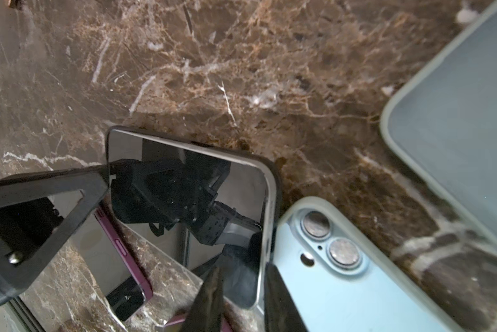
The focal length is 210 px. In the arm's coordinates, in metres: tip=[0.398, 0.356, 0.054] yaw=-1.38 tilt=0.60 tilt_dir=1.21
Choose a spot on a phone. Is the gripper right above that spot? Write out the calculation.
Phone: pixel (361, 305)
Where the gripper would land: (258, 255)
Offset right in the picture ≈ 0.048 m
Offset up in the picture ≈ -0.019 m
Picture right, in the arm's axes = (cos(yaw), sin(yaw)) = (cos(-1.38), sin(-1.38)) = (0.190, -0.982)
Picture up, in the arm's axes = (-sin(yaw), cos(yaw)) = (0.982, 0.190)
Move = offset right × picture right + offset up × picture up = 0.048 × (0.190, -0.982) + (-0.019) × (0.982, 0.190) = (-0.010, -0.051) m
Target = tip + move = (0.398, 0.356) + (-0.010, -0.051) = (0.388, 0.305) m
Length of the move = √((-0.010)² + (-0.051)²) = 0.052 m
Lined up (within 0.02 m)? 0.052 ≥ 0.02, so no
